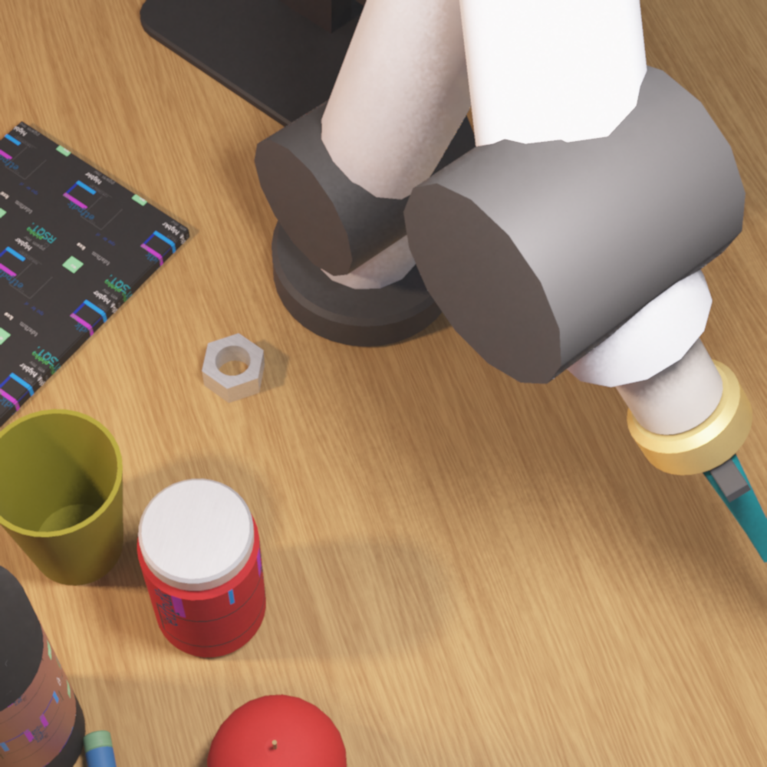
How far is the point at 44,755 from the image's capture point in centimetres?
83.8

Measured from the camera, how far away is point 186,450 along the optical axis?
998mm

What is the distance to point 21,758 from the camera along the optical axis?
2.691 ft

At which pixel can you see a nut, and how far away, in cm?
(232, 353), 102.5 cm

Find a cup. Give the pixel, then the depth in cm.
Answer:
[62,493], 95.8 cm

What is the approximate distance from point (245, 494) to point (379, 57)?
0.329 meters

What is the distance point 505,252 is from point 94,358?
1.644ft

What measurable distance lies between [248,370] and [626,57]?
45.1 centimetres

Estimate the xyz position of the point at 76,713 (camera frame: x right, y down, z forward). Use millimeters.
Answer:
(-180, 194, 869)

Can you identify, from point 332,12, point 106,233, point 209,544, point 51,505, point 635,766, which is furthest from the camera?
point 332,12

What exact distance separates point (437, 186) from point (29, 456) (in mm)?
405

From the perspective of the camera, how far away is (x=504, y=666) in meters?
0.929

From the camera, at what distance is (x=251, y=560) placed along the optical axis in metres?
0.848

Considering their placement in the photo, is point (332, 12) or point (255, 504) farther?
point (332, 12)

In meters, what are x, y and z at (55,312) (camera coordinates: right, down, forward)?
(-0.230, -0.050, 1.037)

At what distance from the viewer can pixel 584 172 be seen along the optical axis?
0.605m

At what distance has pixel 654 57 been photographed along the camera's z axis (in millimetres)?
1185

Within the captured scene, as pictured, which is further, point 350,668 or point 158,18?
point 158,18

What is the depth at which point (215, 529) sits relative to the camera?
2.745 feet
